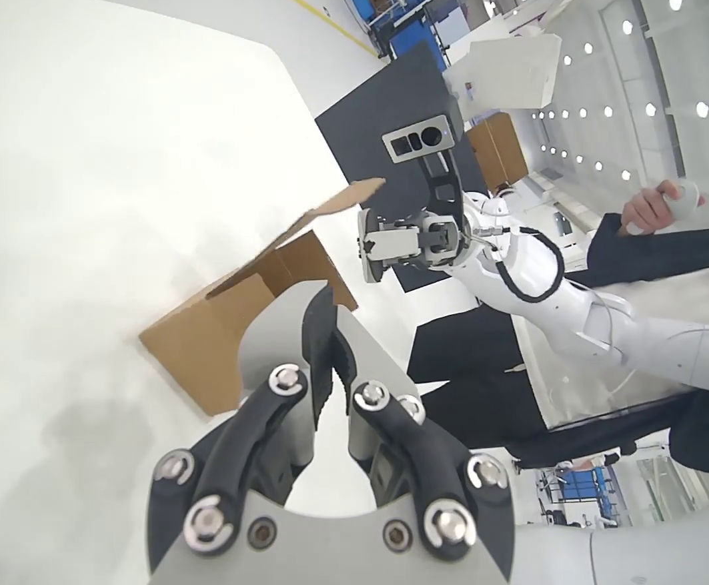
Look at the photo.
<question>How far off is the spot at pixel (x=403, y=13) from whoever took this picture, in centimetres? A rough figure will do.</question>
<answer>589 cm.</answer>
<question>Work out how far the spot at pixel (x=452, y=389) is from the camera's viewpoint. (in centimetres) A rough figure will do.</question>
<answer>75 cm.</answer>
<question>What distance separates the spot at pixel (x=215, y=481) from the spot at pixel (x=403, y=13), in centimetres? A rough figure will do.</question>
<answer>782 cm.</answer>
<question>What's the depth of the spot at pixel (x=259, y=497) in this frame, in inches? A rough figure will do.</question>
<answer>2 in.</answer>
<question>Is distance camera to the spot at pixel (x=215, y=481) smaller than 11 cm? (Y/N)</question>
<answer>Y.</answer>
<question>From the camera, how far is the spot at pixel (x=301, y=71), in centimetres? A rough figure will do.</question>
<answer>256 cm.</answer>
